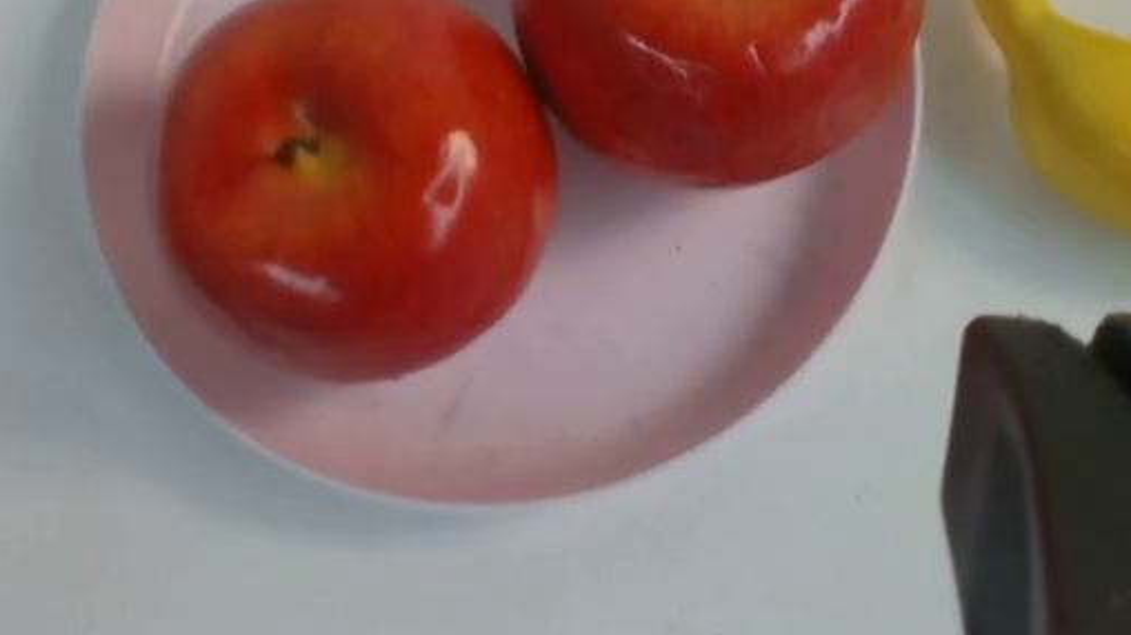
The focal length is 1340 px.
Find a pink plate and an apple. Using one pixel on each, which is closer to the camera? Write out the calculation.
Pink plate: at (674, 305), depth ≈ 30.1 cm
Apple: at (356, 156), depth ≈ 24.0 cm
Depths: 24.0 < 30.1
Closer: apple
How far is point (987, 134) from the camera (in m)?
0.302
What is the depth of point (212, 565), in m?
0.302
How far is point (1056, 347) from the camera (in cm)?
10.4
